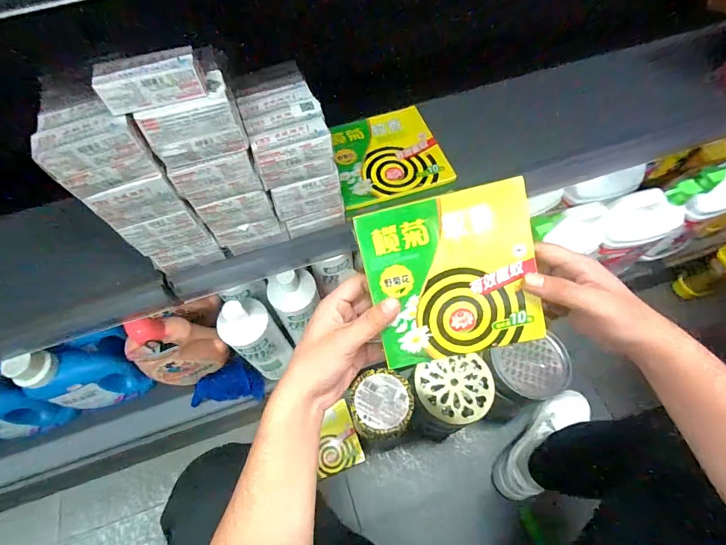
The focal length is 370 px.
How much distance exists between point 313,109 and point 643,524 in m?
0.558

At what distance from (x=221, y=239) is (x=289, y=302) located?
173 mm

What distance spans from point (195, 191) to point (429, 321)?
0.237 metres

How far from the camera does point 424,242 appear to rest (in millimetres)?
310

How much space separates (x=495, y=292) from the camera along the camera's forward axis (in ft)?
1.033

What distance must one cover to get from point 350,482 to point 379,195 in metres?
0.615

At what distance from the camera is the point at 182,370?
625mm

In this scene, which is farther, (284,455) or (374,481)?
(374,481)

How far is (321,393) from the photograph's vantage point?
30.9 cm

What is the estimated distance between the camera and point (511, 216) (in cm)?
30.3

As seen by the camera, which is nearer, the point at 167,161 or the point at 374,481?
the point at 167,161

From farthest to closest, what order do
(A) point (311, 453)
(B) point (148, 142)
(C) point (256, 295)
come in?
(C) point (256, 295) > (A) point (311, 453) > (B) point (148, 142)

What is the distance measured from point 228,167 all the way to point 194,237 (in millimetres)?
100

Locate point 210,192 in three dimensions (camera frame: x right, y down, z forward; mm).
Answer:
(-139, -73, 337)

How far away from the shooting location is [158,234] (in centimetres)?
35.9

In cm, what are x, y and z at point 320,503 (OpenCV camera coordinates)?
(-8.4, 46.0, 71.1)

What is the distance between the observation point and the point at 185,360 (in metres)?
0.609

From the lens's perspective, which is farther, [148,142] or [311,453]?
[311,453]

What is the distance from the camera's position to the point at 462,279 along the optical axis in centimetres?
31.3

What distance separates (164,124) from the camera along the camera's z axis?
275 millimetres

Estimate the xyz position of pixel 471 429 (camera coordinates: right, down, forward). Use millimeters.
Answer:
(240, 348, 805)

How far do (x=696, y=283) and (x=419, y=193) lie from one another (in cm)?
100.1

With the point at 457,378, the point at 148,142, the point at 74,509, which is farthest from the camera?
the point at 74,509
